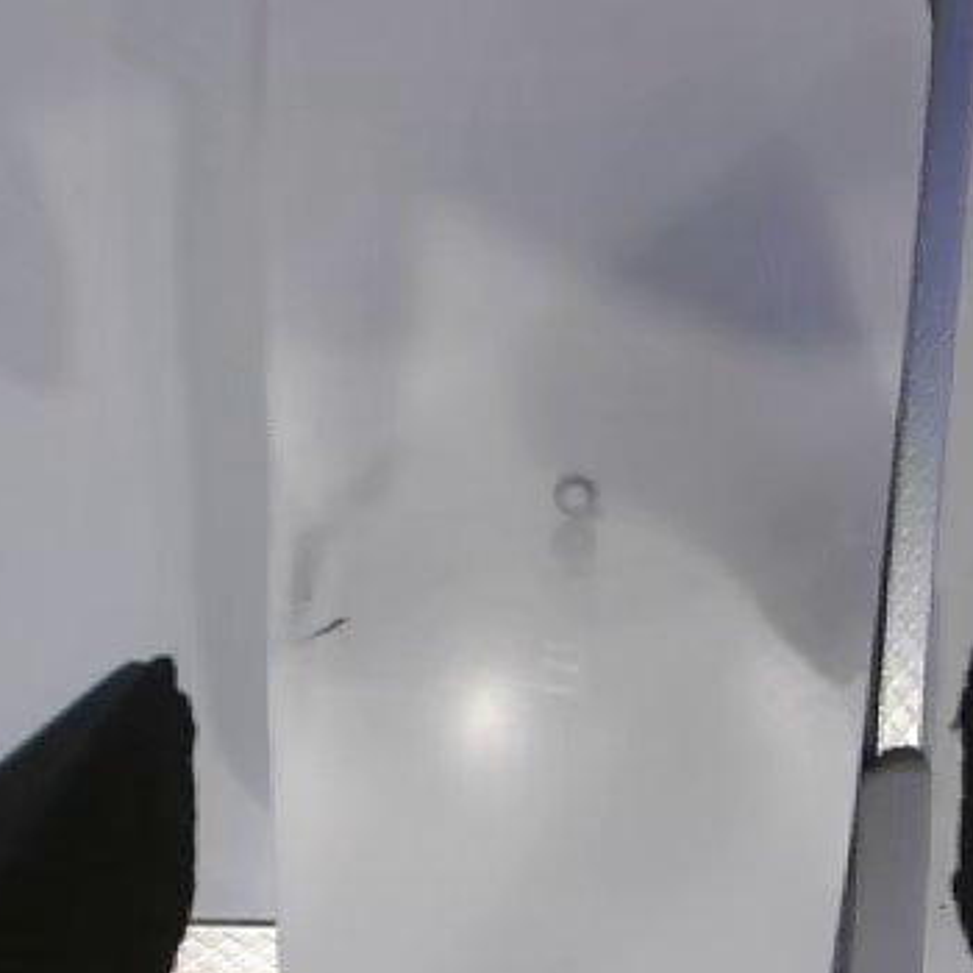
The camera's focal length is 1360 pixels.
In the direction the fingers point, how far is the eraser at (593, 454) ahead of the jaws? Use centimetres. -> 2
